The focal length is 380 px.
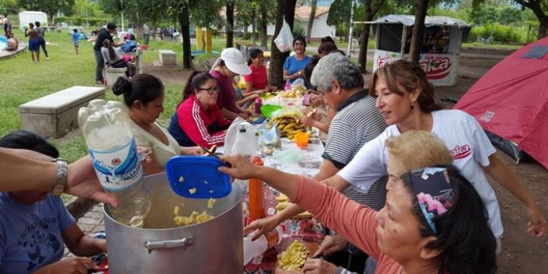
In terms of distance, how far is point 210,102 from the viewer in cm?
335

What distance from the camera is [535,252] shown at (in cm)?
368

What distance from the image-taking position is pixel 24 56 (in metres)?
18.5

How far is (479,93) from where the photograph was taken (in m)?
6.54

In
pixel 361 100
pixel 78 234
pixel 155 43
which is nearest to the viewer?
pixel 78 234

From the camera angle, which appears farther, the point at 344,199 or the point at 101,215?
the point at 101,215

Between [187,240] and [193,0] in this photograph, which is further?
[193,0]

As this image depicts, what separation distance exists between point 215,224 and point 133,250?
0.26 meters

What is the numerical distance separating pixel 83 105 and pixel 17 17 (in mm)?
56759

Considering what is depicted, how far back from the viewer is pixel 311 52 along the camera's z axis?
23.6 m

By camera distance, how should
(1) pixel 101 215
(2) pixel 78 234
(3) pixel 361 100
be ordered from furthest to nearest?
(1) pixel 101 215, (3) pixel 361 100, (2) pixel 78 234

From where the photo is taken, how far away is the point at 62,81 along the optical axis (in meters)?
11.2

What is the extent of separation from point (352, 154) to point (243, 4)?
13828 mm

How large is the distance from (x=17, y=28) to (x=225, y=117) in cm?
4953

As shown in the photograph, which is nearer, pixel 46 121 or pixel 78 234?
pixel 78 234

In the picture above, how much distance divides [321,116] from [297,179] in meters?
2.56

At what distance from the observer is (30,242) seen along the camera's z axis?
1.74 meters

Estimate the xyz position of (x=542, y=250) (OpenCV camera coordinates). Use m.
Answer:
(2.63, 1.12, 3.71)

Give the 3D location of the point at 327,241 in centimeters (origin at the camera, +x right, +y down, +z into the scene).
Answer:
(28, 55, 198)

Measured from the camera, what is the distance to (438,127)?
1.98 meters

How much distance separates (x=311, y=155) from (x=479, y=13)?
29.7 m

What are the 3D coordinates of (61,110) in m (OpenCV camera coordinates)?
(-3.35, -0.41, 5.95)

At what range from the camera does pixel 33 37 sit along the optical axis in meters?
16.4
